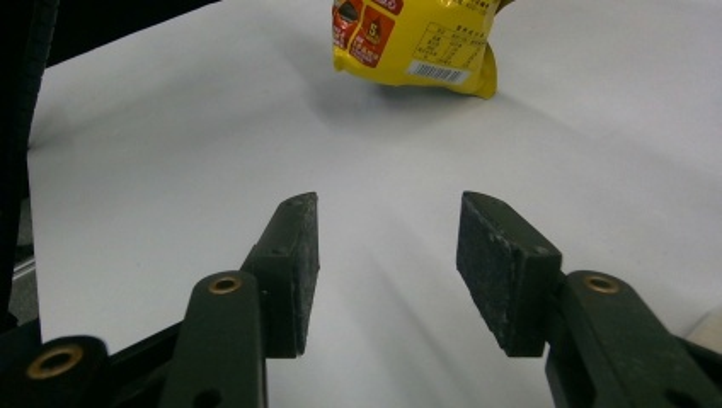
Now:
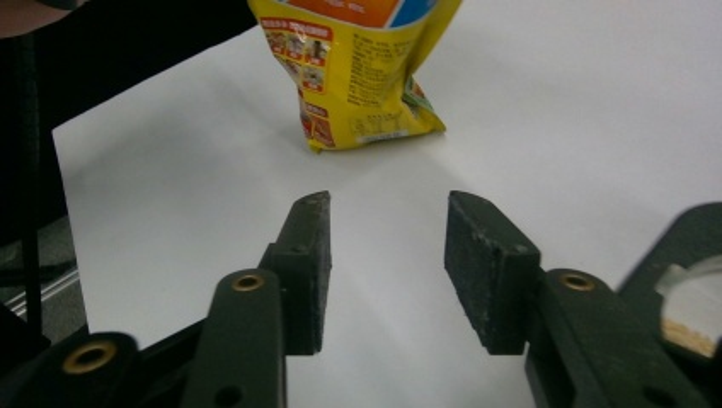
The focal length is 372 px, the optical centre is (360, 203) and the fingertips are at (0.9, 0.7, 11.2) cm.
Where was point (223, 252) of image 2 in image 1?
[214, 235]
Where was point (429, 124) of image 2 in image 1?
[481, 82]
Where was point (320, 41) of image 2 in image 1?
out of view
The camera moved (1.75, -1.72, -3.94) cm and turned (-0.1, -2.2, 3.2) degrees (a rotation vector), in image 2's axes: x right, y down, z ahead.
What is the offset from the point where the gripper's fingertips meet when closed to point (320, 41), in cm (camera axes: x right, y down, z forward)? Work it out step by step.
In image 1: out of view, so can't triangulate
Depth by eye ~ 20.4 cm
Right of the camera = (x - centre x) * depth / focal length = (320 - 360) * 20.4 / 372 = -2.2 cm
Down from the camera = (y - centre y) * depth / focal length = (41 - 203) * 20.4 / 372 = -8.9 cm
From the fingertips = (right, down, depth) - fingertips = (-2.2, -8.9, 20.4) - (0.9, 0.7, 11.2) = (-3.1, -9.6, 9.2) cm
Would the fingertips close on that exact spot? no
